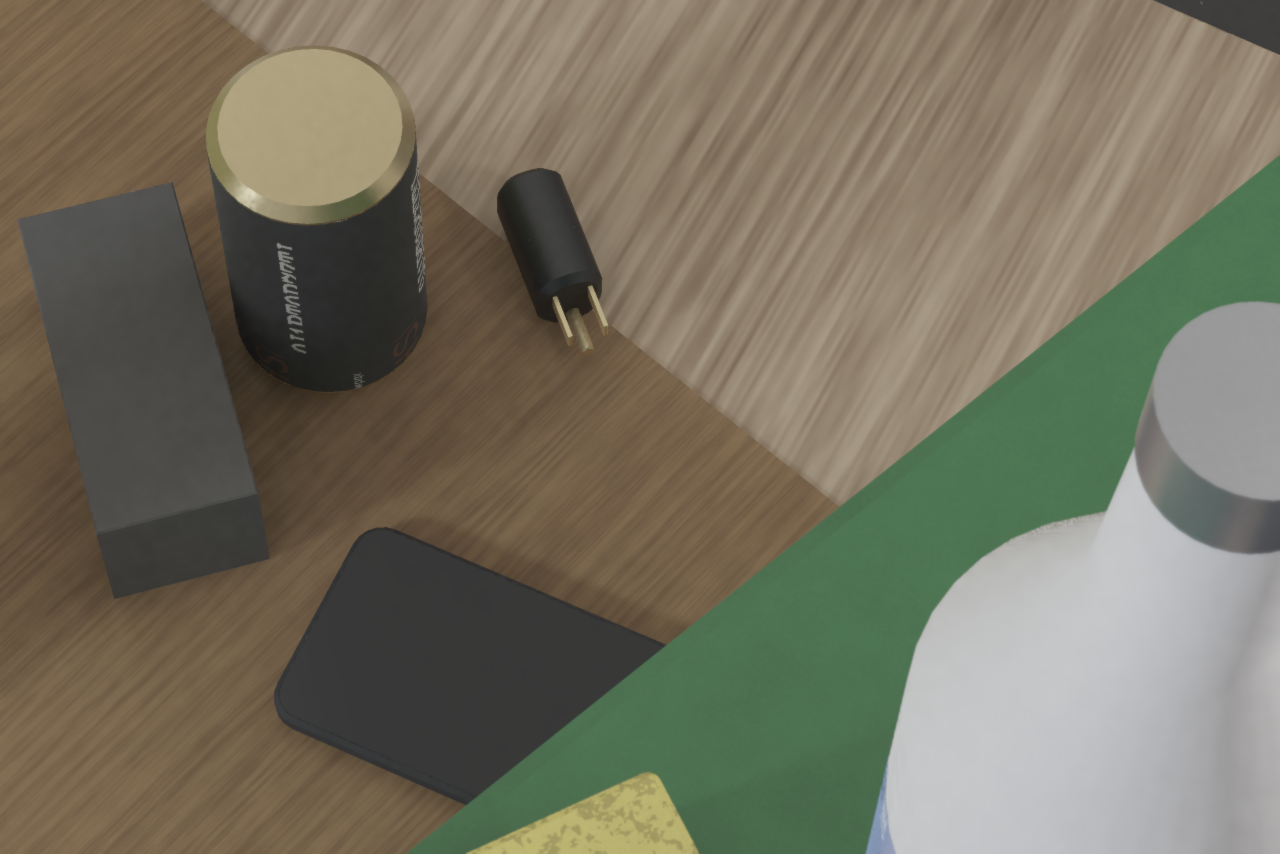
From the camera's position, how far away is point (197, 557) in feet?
3.716

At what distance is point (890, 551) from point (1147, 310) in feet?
0.292

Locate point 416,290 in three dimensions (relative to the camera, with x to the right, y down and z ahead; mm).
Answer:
(-75, -46, 1153)

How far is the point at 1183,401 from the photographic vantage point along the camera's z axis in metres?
0.462

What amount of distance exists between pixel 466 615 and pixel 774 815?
390mm

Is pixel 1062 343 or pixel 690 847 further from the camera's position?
pixel 1062 343

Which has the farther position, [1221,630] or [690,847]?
[690,847]

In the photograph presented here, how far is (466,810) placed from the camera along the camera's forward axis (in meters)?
0.753

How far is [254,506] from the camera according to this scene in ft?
3.649

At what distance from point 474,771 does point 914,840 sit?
0.545 metres

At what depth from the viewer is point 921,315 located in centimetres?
119.9

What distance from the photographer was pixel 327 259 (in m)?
1.093

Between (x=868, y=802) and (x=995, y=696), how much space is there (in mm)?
220

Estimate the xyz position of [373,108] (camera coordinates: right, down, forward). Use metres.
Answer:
(-0.084, -0.100, 1.088)

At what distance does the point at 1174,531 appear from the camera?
47.5 centimetres

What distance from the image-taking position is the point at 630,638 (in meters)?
1.131

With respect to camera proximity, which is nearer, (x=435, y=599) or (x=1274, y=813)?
(x=1274, y=813)
